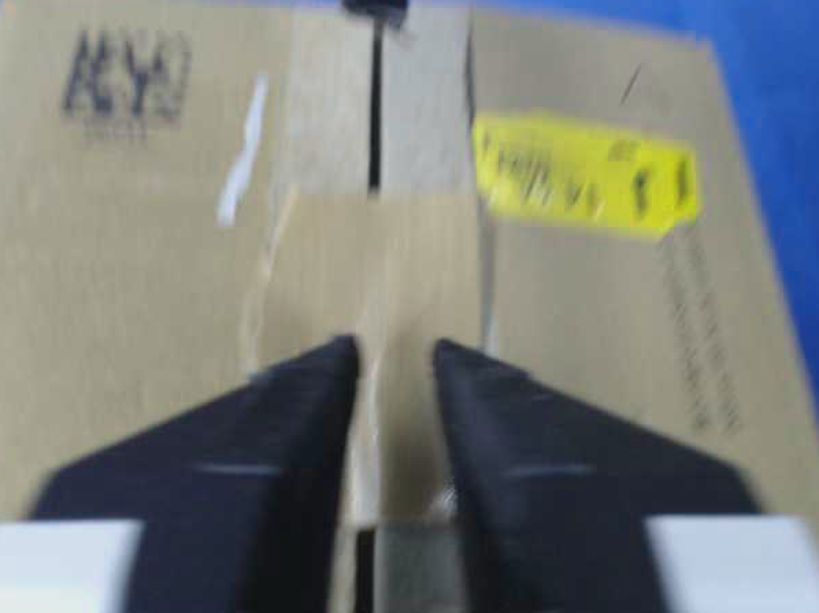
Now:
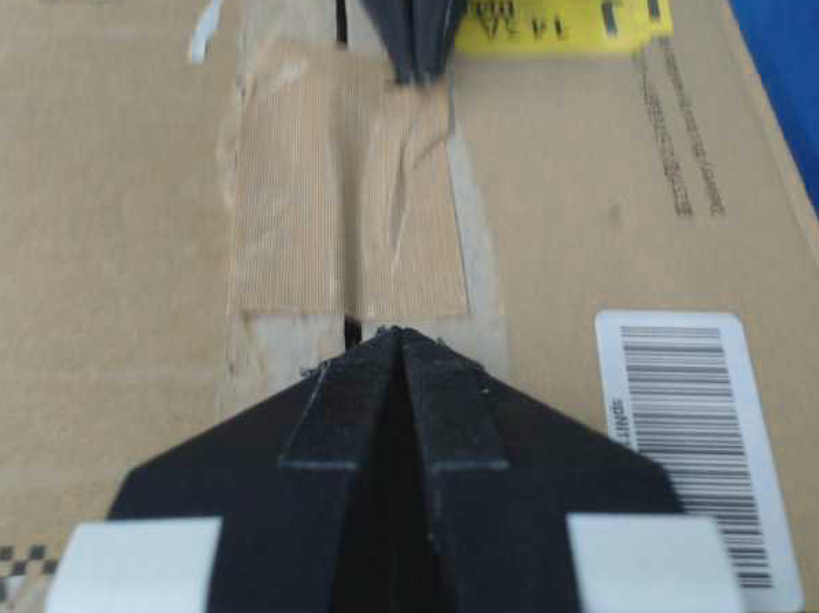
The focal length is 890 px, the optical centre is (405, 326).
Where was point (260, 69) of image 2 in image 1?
[290, 231]
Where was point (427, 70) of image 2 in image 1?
moved
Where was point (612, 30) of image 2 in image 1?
[643, 208]
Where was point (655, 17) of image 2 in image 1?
[683, 198]
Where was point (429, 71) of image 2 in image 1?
moved
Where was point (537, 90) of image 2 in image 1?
[566, 269]
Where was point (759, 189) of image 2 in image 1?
[786, 387]
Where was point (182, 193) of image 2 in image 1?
[204, 360]
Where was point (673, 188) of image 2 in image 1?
[699, 381]
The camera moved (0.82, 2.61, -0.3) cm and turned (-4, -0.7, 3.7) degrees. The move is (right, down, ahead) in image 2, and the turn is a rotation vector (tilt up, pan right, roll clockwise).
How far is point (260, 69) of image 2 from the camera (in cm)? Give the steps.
Match in image 1: (290, 231)
Lens distortion: small
With the camera's turn undone = (290, 231) rotated by (4, 0.7, -3.7) degrees = (292, 175)
Shift in y = 175 − 69 = 106 px
Pixels from centre = 175 − 326 = -151 px
Depth = (focal length × move down − pixels from centre × move ahead) / shift = (890 × 2.61 − (-151) × (-0.3)) / 106 = (2322.9 − 45.3) / 106 = 2277.6 / 106 = 21.5 cm
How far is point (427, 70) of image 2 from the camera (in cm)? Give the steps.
Match in image 1: it moved, so can't triangulate
Depth ≈ 19.6 cm
